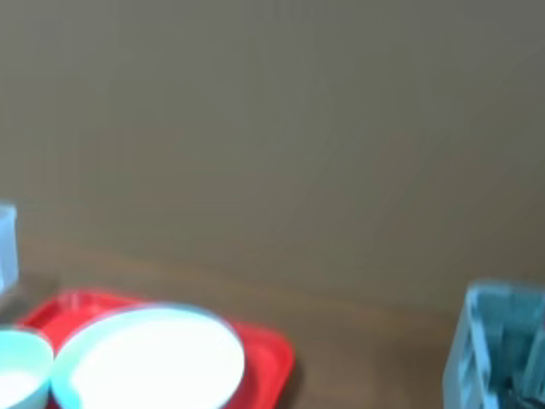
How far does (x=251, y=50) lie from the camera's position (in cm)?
63.2

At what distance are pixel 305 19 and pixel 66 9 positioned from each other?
0.30m

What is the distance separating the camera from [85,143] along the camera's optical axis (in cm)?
74.0

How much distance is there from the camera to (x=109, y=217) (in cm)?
77.1

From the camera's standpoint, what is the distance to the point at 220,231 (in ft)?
2.38

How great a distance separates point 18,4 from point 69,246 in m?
0.34

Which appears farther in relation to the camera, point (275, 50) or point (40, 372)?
point (275, 50)

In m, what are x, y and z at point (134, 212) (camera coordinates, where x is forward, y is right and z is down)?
(0.755, -0.189, 0.011)

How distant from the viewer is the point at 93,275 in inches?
28.67

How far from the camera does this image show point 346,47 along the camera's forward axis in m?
0.60

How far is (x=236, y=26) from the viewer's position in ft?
2.06

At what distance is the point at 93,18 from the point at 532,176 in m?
0.53

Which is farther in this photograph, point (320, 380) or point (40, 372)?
point (320, 380)

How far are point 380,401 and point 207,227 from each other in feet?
1.03

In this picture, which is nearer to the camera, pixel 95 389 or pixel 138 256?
pixel 95 389

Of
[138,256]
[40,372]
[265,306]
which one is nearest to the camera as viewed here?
[40,372]

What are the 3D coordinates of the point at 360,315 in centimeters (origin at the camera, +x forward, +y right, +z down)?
(66.8, 10.3, 13.2)

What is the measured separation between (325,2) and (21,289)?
0.50m

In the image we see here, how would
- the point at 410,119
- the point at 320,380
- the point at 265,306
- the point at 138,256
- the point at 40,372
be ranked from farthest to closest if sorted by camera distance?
the point at 138,256 > the point at 265,306 > the point at 410,119 > the point at 320,380 > the point at 40,372

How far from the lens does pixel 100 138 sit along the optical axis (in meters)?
0.73

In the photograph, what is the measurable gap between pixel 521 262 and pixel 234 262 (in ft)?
1.12

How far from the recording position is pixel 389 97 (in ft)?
1.99

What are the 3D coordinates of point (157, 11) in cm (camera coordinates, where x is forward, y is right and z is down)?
(64.7, -13.5, -22.5)
